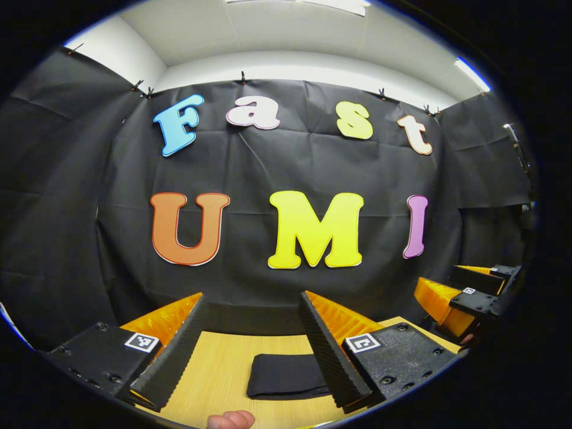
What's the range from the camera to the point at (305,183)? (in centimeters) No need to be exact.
68
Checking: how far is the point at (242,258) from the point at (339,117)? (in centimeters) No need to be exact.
80
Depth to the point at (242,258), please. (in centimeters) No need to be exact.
62
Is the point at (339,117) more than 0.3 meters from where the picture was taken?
yes
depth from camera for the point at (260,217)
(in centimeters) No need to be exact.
65
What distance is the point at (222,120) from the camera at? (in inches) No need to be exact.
28
